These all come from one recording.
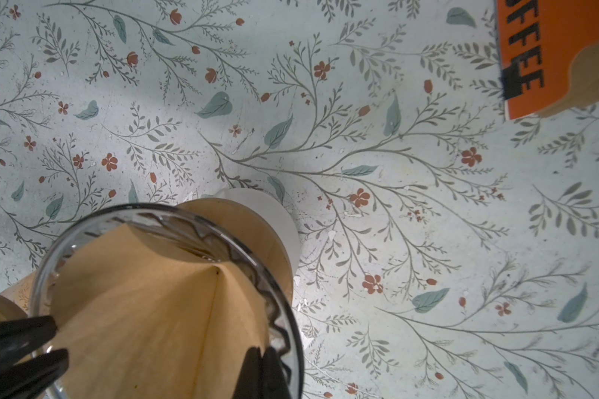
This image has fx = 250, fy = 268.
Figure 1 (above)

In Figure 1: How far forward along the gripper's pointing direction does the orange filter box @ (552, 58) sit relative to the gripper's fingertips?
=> about 4.6 inches
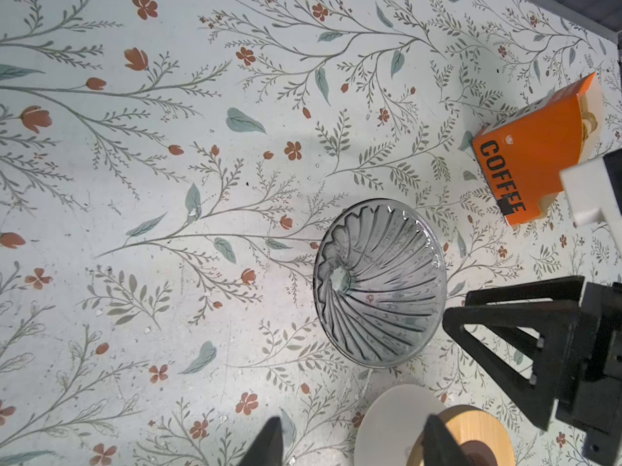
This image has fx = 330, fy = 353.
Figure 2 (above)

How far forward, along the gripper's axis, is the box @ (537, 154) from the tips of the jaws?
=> about 11.1 inches
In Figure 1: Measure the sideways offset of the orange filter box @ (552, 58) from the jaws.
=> right: 7.2 inches
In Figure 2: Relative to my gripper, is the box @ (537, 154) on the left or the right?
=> right
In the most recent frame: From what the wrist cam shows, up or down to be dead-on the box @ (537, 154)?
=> up
